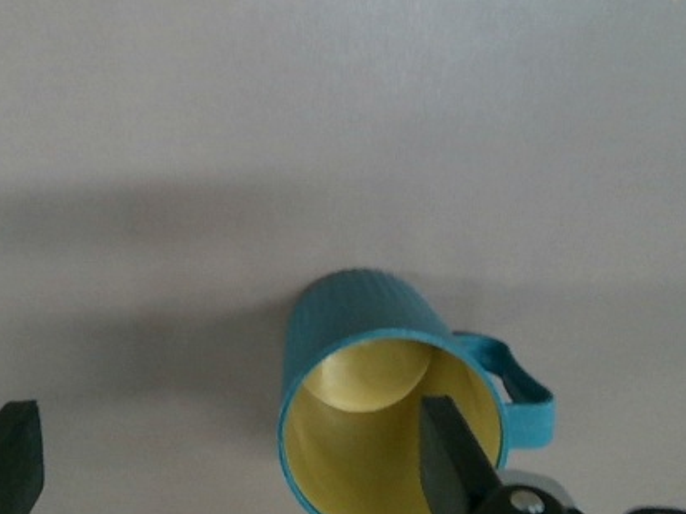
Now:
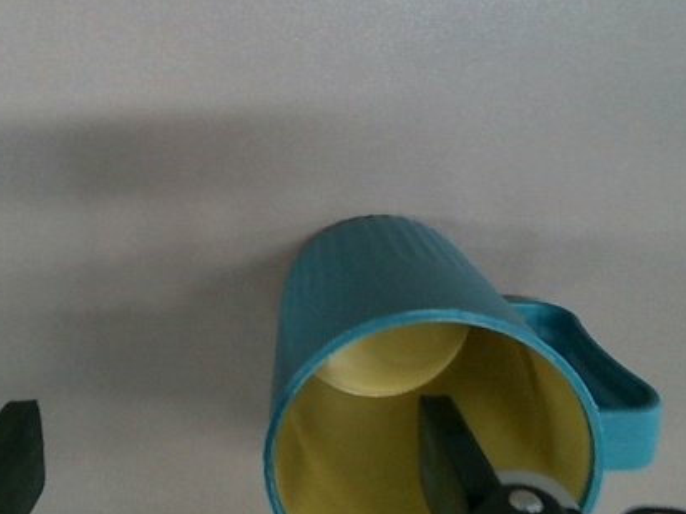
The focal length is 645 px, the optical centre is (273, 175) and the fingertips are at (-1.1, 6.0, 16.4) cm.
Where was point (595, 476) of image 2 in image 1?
[503, 454]
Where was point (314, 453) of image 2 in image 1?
[316, 451]
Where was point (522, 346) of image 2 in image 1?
[460, 364]
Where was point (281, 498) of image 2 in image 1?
[294, 477]
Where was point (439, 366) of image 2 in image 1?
[407, 389]
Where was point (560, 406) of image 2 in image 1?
[486, 406]
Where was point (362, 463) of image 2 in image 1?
[352, 462]
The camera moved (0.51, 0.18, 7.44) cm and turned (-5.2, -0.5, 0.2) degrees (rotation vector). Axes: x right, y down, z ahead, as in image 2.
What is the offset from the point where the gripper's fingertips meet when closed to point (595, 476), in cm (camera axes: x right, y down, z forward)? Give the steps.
In image 1: (503, 454)
Lens distortion: small
Without the rotation = (503, 454) rotated by (5.2, 0.5, -0.2) degrees = (502, 387)
Parallax in x = 502 - 595 = -93 px
Pixels from centre = 502 - 273 = 229 px
Depth = (focal length * move right - pixels from centre * move ahead) / parallax = (645 * 0.51 - 229 * 7.44) / (-93) = (328.95 - 1703.76) / (-93) = -1374.81 / (-93) = 14.8 cm
Right of the camera = (x - centre x) * depth / focal length = (595 - 273) * 14.8 / 645 = 7.4 cm
Down from the camera = (y - centre y) * depth / focal length = (476 - 175) * 14.8 / 645 = 6.9 cm
Offset = (right, down, depth) - fingertips = (7.4, 6.9, 14.8) - (-1.1, 6.0, 16.4) = (8.5, 0.9, -1.6) cm
Would the fingertips close on that exact spot? no
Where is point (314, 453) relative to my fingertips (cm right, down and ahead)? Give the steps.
In image 1: (316, 451)
Lens distortion: small
Without the rotation = (316, 451) rotated by (5.2, 0.5, -0.2) degrees = (321, 384)
Parallax in y = 384 - 453 = -69 px
Pixels from centre = 384 - 175 = 209 px
Depth = (focal length * move down - pixels from centre * move ahead) / parallax = (645 * 0.18 - 209 * 7.44) / (-69) = (116.1 - 1554.96) / (-69) = -1438.86 / (-69) = 20.9 cm
Right of the camera = (x - centre x) * depth / focal length = (314 - 273) * 20.9 / 645 = 1.3 cm
Down from the camera = (y - centre y) * depth / focal length = (453 - 175) * 20.9 / 645 = 9.0 cm
Offset = (right, down, depth) - fingertips = (1.3, 9.0, 20.9) - (-1.1, 6.0, 16.4) = (2.4, 3.0, 4.5) cm
Would the fingertips close on that exact spot? no
